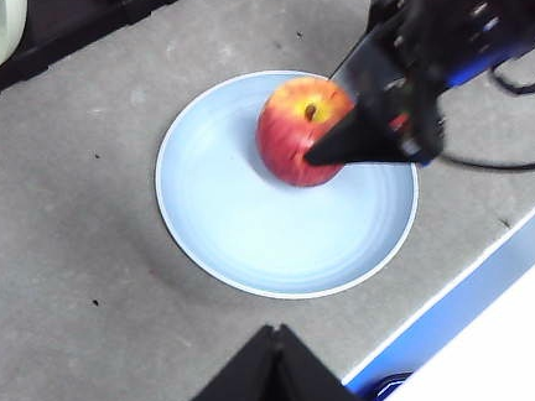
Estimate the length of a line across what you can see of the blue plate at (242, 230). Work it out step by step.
True size ≈ 19.3 cm
Opposite edges: (185, 108), (371, 275)
Apparent size = √((371 - 185)² + (275 - 108)²) = 250 px
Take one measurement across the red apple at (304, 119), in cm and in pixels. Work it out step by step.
True size ≈ 8.1 cm
Opposite edges: (292, 184), (312, 76)
Apparent size = √((312 - 292)² + (184 - 76)²) = 110 px
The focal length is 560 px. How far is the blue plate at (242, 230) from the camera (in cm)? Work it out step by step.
Distance from the camera = focal length × true size / apparent size = 560 × 19.3 / 250 = 43.2 cm
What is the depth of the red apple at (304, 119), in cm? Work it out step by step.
Distance from the camera = focal length × true size / apparent size = 560 × 8.1 / 110 = 41.2 cm
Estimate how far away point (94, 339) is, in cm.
38.8
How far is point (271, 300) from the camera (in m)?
0.409
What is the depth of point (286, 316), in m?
0.405
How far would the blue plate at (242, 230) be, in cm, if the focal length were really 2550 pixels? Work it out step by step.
Distance from the camera = focal length × true size / apparent size = 2550 × 19.3 / 250 = 196.9 cm
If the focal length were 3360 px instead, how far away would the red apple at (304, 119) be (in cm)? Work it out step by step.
Distance from the camera = focal length × true size / apparent size = 3360 × 8.1 / 110 = 247.4 cm
